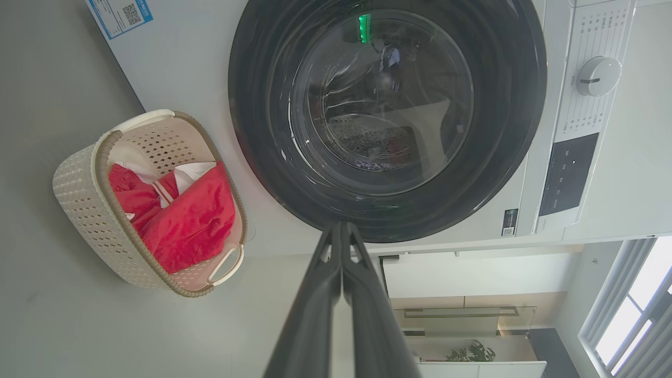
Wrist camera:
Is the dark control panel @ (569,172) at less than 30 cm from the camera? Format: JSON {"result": false}
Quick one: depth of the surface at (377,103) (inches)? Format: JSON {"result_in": 17.3}
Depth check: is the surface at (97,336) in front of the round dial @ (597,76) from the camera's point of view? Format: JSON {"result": false}
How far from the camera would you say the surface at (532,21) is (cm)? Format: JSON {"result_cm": 27.8}
